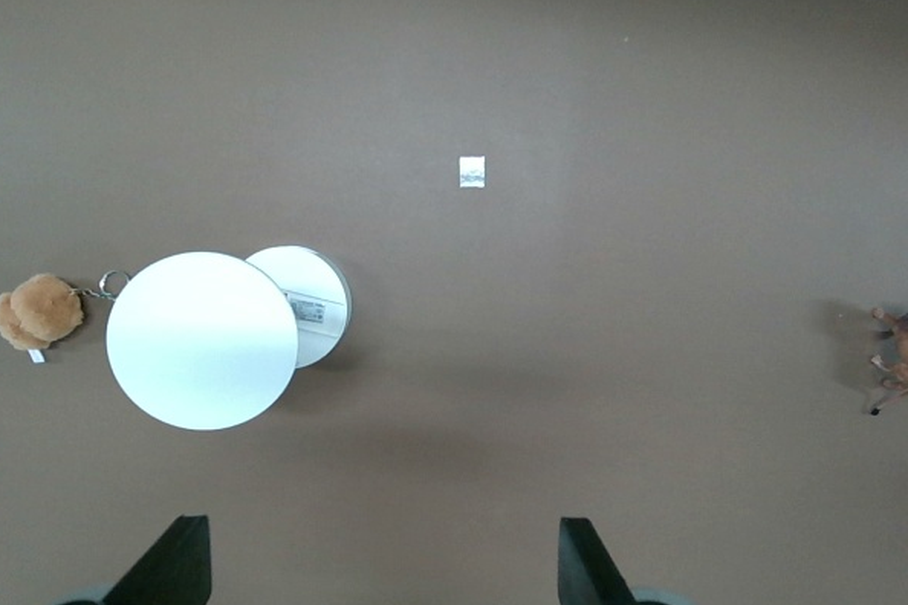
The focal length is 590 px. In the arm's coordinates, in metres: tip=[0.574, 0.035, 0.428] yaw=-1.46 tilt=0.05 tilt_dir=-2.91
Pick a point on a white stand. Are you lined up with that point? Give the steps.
White stand: pixel (201, 341)
Where the gripper would land: (411, 311)
Gap right in the picture ≈ -0.130 m
Gap up in the picture ≈ 0.014 m (measured parallel to the ground, though from here the point appears below the landing spot)
Picture right, in the arm's axes = (cos(yaw), sin(yaw)) = (cos(-1.46), sin(-1.46)) = (0.111, -0.994)
Picture up, in the arm's axes = (-sin(yaw), cos(yaw)) = (0.994, 0.111)
Move = gap right × picture right + gap up × picture up = -0.130 × (0.111, -0.994) + 0.014 × (0.994, 0.111) = (-0.001, 0.131) m
New position = tip + move = (0.574, 0.035) + (-0.001, 0.131) = (0.573, 0.166) m
Distance to move = √((-0.001)² + 0.131²) = 0.131 m
Lined up (within 0.02 m)? 0.131 ≥ 0.02, so no
